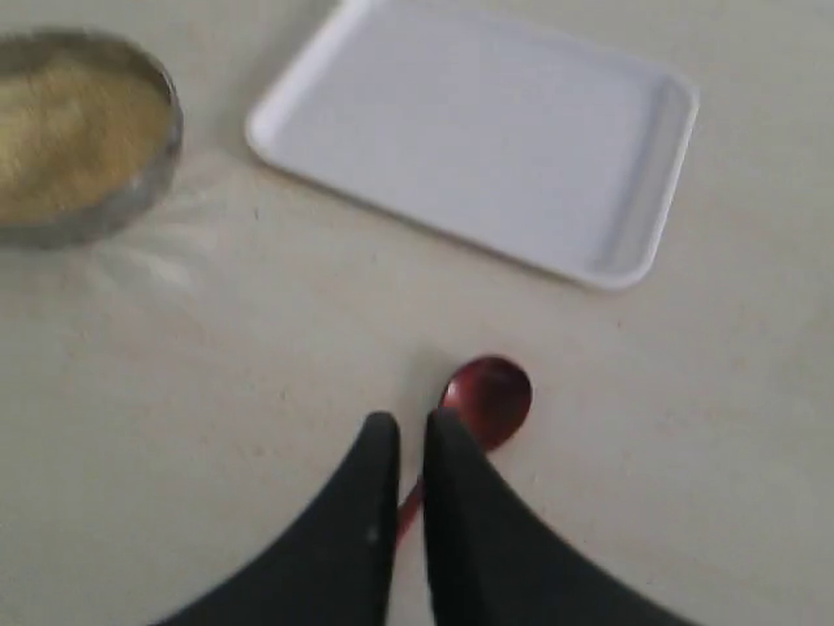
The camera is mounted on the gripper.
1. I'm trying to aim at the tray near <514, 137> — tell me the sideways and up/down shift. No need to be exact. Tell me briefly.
7 cm to the right and 1 cm up, roughly.
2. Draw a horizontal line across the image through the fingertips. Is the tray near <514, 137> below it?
No.
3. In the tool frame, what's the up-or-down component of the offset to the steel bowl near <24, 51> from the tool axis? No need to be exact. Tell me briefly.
Should be 7 cm up.
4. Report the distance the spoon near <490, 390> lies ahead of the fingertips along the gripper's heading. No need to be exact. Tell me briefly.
19 cm more.
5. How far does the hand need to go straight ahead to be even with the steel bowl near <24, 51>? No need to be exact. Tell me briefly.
Roughly 29 cm ahead of the tips.
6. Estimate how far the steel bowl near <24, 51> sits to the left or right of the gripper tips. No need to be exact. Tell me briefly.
Around 22 cm to the left.
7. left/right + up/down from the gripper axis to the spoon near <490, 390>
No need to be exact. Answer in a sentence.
The sideways and vertical offset from the gripper's axis to the spoon near <490, 390> is 4 cm to the right and 9 cm down.
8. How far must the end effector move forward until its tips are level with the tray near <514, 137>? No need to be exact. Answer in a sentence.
It's 34 cm.
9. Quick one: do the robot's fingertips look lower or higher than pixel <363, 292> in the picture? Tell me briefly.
In the picture, the robot's fingertips appear lower than pixel <363, 292>.
